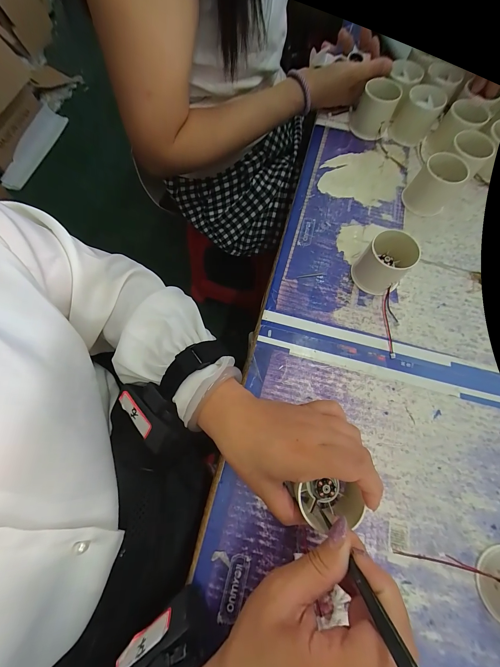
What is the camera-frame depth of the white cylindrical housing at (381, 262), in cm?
29.3
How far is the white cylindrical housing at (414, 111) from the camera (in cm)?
37.8
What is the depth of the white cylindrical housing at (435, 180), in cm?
33.4
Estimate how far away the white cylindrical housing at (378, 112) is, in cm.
38.0
